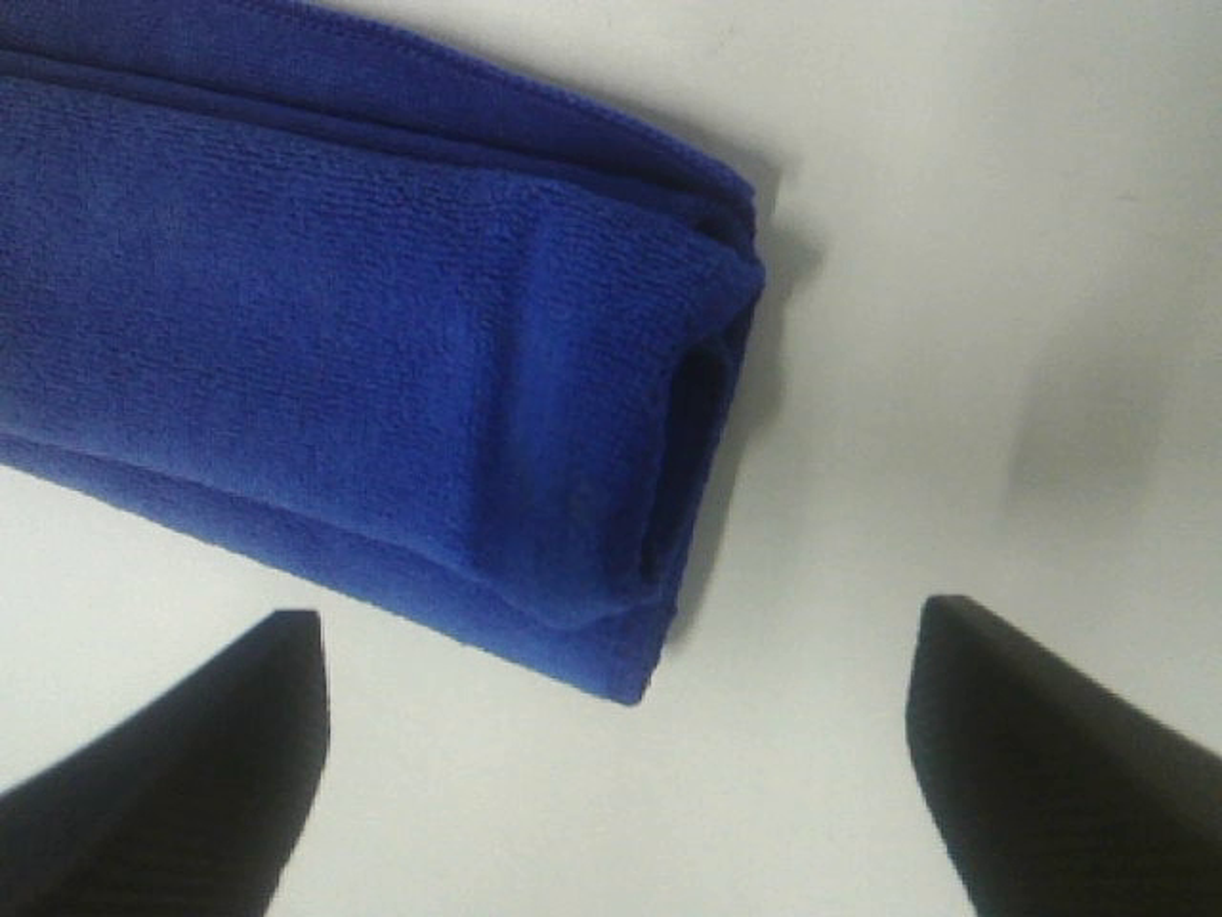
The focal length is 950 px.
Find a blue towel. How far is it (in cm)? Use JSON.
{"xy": [371, 310], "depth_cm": 15.1}
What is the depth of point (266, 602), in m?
0.203
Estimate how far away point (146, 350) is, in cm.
16.3
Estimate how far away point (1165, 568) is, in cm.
14.8
